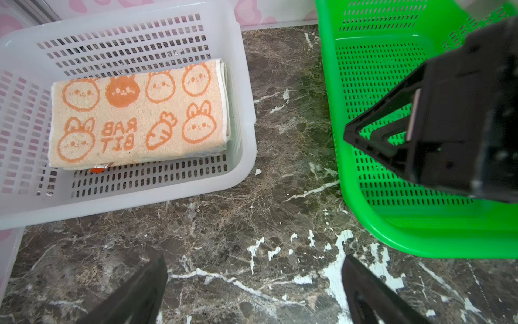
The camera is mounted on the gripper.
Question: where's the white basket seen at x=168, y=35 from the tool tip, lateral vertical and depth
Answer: left 128 mm, then up 126 mm, then forward 281 mm

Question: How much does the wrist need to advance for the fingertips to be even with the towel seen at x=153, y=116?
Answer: about 210 mm

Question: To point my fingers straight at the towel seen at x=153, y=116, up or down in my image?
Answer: up

